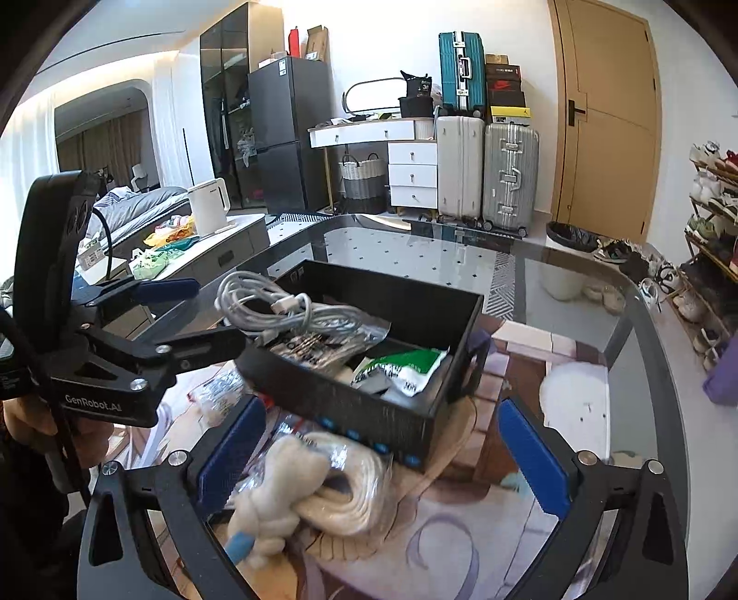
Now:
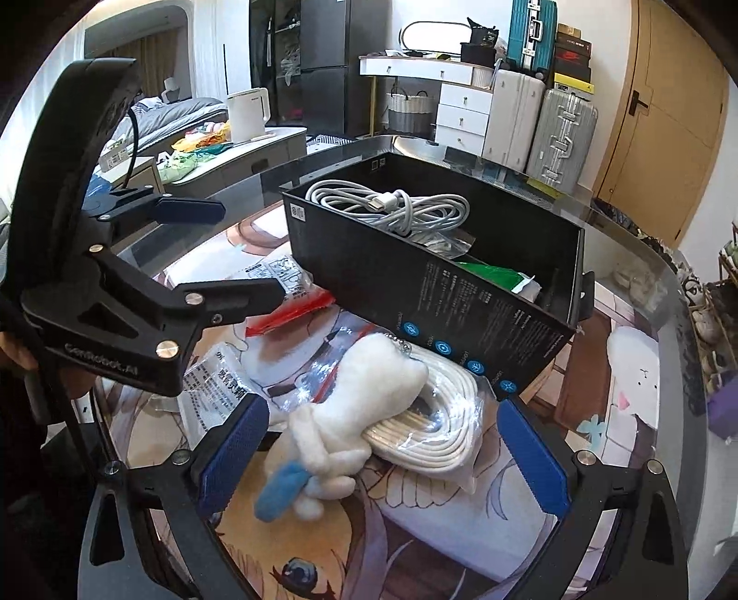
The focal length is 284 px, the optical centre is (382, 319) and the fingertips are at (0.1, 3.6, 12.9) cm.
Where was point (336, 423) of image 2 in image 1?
[265, 502]
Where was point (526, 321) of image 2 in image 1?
[393, 416]
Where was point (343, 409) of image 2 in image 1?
[269, 492]
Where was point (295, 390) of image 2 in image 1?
[248, 477]
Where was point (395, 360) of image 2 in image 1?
[301, 454]
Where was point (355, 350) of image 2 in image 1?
[273, 448]
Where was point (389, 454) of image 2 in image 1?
[314, 522]
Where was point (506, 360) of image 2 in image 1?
[397, 442]
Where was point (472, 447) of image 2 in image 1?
[374, 515]
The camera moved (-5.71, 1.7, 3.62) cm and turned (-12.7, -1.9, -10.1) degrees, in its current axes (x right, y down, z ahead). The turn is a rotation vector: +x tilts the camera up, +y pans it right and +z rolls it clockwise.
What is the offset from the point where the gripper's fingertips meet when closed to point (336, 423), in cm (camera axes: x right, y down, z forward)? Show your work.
In image 1: (265, 502)
Lens distortion: too large to triangulate
Depth ≈ 11.1 cm
Right of the camera ≈ -1.9 cm
Down from the camera ≈ 4.3 cm
From the fingertips = (right, down, depth) − fingertips = (-1.9, 4.3, 11.1) − (0.1, 3.6, 12.9) = (-2.0, 0.7, -1.8) cm
Between the fingers? maybe
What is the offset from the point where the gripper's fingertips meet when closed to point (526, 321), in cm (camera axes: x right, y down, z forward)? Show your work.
In image 1: (393, 416)
Lens distortion: too large to triangulate
Depth ≈ 11.0 cm
Right of the camera ≈ 6.1 cm
Down from the camera ≈ 0.1 cm
From the fingertips = (right, down, depth) − fingertips = (6.1, 0.1, 11.0) − (0.1, 3.6, 12.9) = (6.0, -3.5, -1.9) cm
Between the fingers? no
